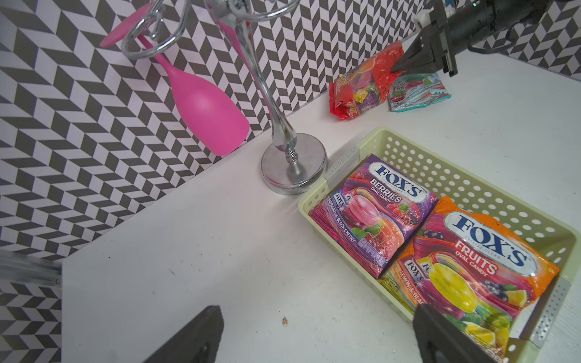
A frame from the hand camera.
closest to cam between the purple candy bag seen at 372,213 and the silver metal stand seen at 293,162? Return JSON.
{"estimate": "purple candy bag"}
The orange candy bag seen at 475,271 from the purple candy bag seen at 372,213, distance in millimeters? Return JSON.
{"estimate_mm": 124}
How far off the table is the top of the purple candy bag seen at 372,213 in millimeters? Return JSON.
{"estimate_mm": 81}
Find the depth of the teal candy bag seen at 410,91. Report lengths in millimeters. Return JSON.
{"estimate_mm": 474}
